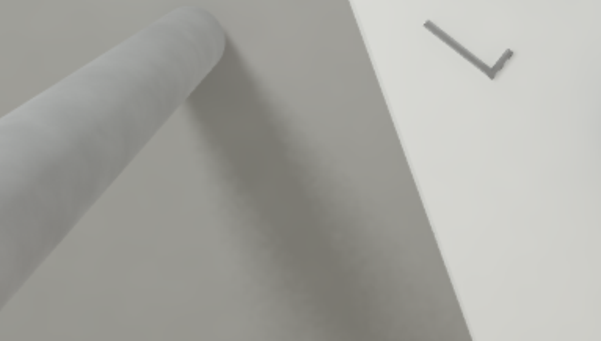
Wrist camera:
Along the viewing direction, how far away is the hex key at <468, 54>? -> 0.43 meters.
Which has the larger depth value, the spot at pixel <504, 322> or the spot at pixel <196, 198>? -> The spot at pixel <196, 198>.
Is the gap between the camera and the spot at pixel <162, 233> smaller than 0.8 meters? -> No.
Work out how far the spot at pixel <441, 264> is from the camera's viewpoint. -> 1.35 meters.
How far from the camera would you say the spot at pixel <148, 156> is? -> 1.33 meters.
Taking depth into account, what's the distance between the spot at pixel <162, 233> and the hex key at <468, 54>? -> 0.98 meters.
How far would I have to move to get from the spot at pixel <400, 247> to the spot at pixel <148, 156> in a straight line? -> 0.38 meters.
